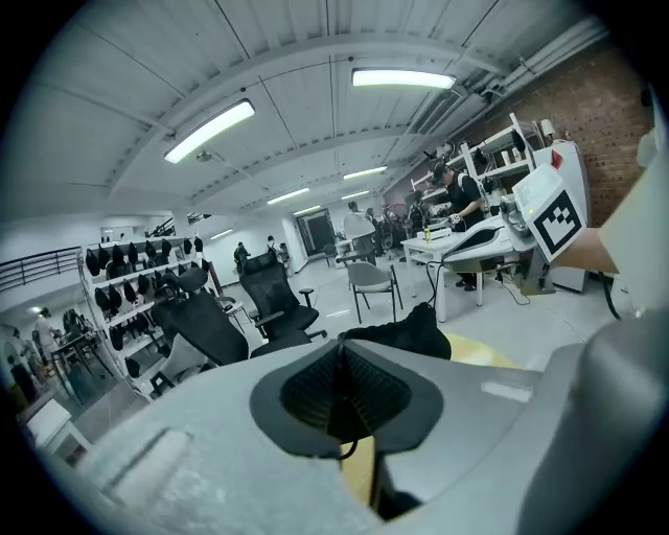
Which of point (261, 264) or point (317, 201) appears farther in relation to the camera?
point (317, 201)

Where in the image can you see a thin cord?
[352, 450]

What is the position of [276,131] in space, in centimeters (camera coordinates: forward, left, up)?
(187.6, 90.4, 196.6)

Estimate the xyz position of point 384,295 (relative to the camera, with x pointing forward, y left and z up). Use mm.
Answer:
(2383, -734, -511)

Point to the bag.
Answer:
(402, 335)

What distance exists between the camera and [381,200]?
182.30 inches

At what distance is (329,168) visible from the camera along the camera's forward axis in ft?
12.521

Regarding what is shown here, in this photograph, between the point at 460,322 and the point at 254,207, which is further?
the point at 254,207

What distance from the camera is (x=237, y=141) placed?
5.831 feet

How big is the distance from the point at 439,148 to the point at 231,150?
3.600 metres

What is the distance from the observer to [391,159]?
3915 mm

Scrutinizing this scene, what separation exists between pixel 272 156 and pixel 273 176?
0.799 m

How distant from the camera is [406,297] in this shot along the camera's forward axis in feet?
6.923

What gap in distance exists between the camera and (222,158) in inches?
67.49

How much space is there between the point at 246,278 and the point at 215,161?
2174mm

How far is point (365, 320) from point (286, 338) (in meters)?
1.065

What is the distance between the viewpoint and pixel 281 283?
1.749 metres

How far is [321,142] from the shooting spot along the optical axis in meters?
2.501
